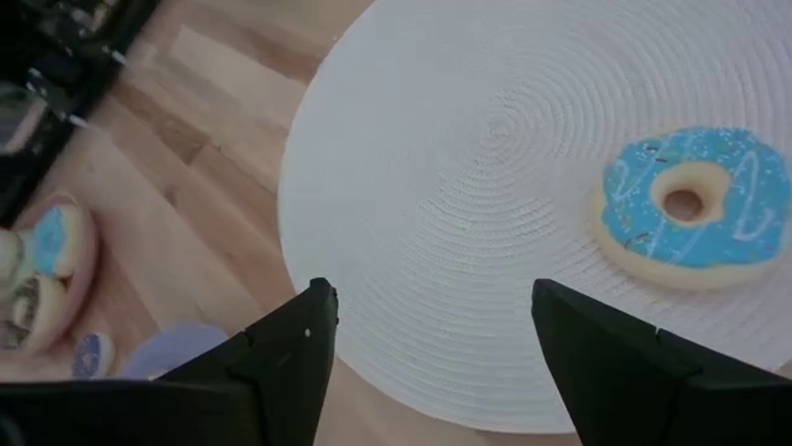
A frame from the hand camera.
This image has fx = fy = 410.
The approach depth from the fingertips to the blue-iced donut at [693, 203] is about 94 millimetres.
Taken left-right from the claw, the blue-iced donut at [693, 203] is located 136 millimetres to the right.
